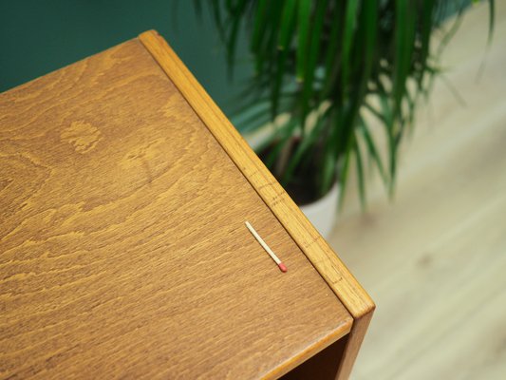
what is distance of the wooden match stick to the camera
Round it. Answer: About 0.58 m.
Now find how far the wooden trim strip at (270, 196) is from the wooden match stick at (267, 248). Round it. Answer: About 0.04 m.
